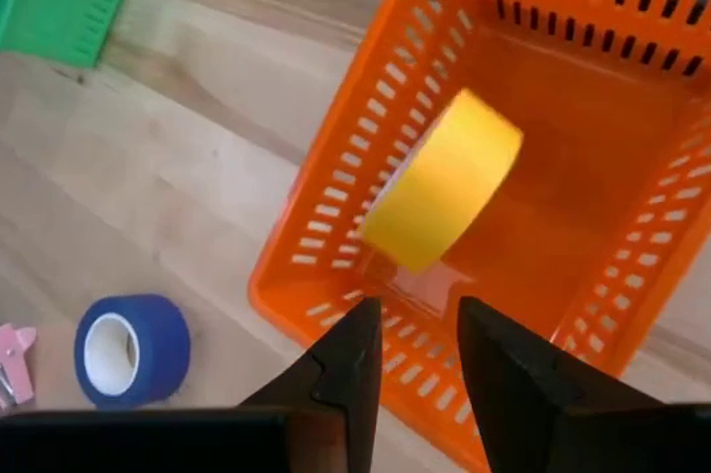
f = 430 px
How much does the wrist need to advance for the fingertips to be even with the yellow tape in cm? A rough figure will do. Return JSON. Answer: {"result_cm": 2}
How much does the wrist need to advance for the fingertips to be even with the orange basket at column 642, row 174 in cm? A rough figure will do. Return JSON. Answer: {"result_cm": 6}
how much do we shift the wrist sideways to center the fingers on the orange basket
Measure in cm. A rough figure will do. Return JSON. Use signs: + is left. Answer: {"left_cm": -8}
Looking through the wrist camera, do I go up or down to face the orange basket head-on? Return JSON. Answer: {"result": "up"}
